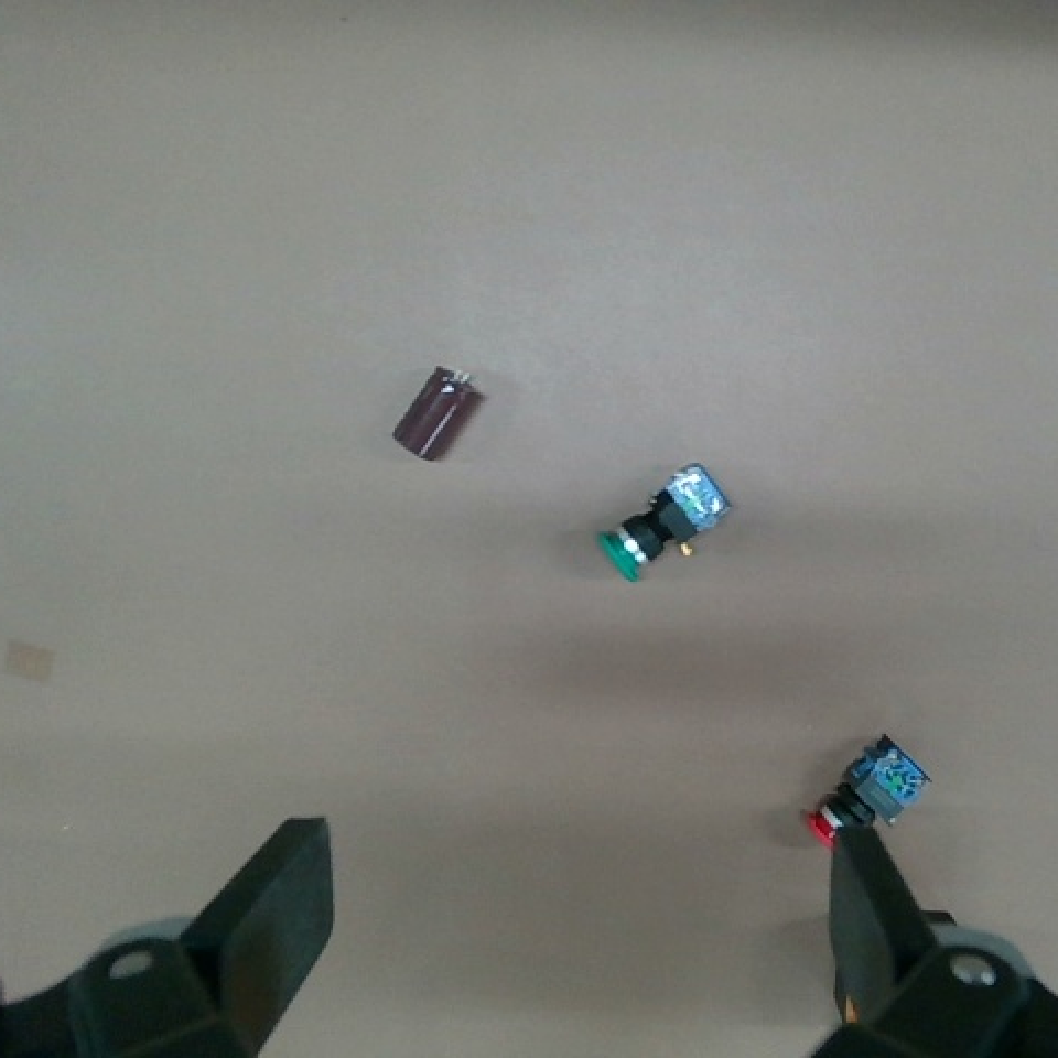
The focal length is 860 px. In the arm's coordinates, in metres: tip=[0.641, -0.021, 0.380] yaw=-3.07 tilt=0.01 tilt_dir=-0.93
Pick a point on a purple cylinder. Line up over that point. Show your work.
Purple cylinder: at (446, 402)
Spot straight below the gripper: (623, 568)
Error right in the image ≈ -0.103 m
Error up in the image ≈ 0.100 m
Image right, in the arm's axes = (cos(yaw), sin(yaw)) = (cos(-3.07), sin(-3.07)) = (-0.997, -0.072)
Image up, in the arm's axes = (-sin(yaw), cos(yaw)) = (0.072, -0.997)
Move = error right · image right + error up · image up = -0.103 · (-0.997, -0.072) + 0.100 · (0.072, -0.997) = (0.110, -0.092) m
Goal = tip + move = (0.641, -0.021) + (0.110, -0.092) = (0.751, -0.113) m
Length of the move = √(0.110² + (-0.092)²) = 0.143 m
Lined up before the move (within 0.02 m)? 0.143 ≥ 0.02, so no
